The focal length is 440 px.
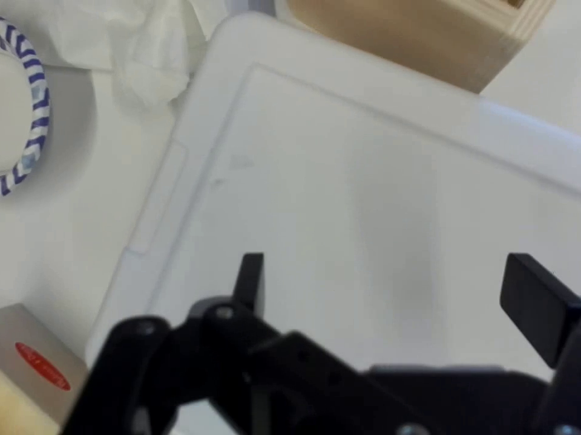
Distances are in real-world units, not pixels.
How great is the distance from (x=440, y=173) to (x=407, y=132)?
0.077ft

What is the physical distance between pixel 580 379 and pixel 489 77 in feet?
0.567

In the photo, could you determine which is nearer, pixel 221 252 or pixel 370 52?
pixel 221 252

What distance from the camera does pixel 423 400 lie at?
0.282 feet

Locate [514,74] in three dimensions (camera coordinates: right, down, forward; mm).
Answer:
(154, -99, 303)

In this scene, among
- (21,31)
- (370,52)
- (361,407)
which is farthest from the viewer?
(21,31)

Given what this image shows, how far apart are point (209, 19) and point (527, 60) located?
0.219 m

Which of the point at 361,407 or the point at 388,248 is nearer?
the point at 361,407

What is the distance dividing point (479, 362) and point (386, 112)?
120 mm

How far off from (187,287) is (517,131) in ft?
0.555

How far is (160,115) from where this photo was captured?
0.352 meters

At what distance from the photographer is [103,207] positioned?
36.7 centimetres

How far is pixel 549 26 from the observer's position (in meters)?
0.298

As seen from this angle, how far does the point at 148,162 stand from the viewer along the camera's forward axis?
0.357m

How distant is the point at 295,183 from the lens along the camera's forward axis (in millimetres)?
213

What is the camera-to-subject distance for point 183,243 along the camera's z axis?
0.732 feet

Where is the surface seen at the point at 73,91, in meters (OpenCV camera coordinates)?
(-0.176, -0.103, 0.365)

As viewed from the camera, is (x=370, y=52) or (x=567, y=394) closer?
(x=567, y=394)

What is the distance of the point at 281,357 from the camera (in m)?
0.090

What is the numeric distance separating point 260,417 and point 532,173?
0.512 feet

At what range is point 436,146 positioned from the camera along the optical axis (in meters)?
0.197

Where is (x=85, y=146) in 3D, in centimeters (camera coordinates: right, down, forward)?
(-16.8, -5.8, 36.6)

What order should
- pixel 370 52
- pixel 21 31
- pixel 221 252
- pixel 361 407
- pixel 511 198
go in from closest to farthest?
pixel 361 407
pixel 511 198
pixel 221 252
pixel 370 52
pixel 21 31
